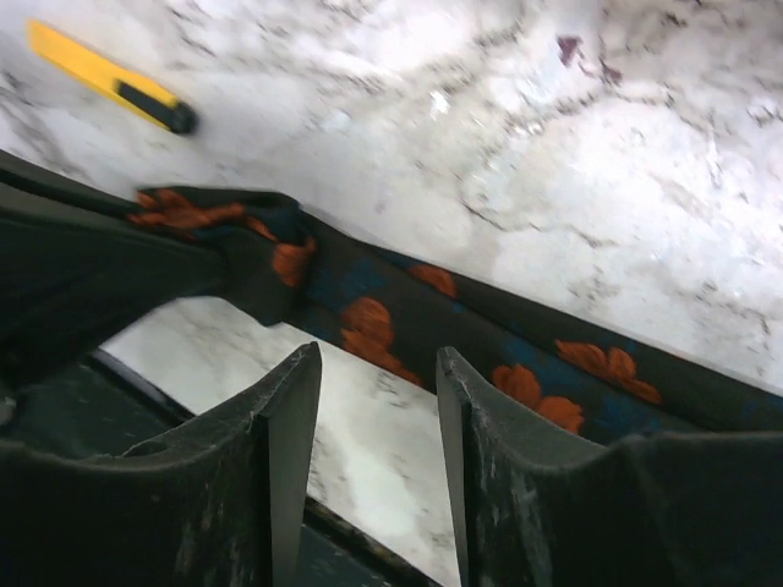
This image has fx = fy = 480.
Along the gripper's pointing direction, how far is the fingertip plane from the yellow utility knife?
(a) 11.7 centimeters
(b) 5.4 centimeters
a
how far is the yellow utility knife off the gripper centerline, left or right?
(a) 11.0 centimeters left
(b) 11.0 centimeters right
a
